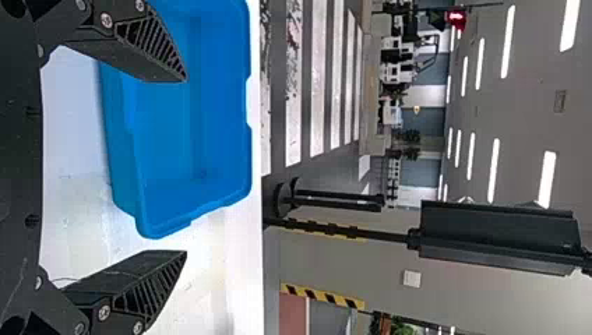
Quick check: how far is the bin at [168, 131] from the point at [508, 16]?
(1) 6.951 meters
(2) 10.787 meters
1
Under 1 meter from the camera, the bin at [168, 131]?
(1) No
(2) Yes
2
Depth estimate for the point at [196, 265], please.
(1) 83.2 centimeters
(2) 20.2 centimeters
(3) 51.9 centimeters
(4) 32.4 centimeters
3
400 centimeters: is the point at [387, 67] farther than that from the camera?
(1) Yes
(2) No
1
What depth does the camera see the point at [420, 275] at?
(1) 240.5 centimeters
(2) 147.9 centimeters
1
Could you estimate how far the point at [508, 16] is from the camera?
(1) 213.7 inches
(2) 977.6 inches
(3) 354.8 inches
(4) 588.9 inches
1
